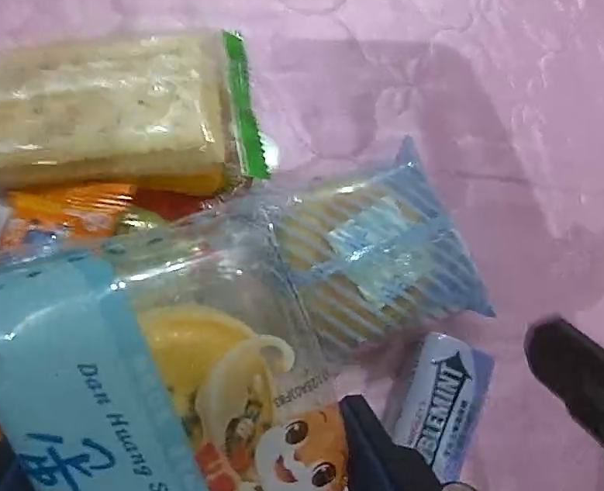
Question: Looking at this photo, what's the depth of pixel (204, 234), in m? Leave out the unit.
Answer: 0.103

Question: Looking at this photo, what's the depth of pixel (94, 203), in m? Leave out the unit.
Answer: 0.125

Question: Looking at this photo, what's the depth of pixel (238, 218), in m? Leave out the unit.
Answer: 0.110

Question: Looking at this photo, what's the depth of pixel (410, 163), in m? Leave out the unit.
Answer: 0.162

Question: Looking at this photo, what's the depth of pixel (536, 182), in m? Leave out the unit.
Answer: 0.188

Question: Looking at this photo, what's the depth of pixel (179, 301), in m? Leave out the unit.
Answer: 0.091

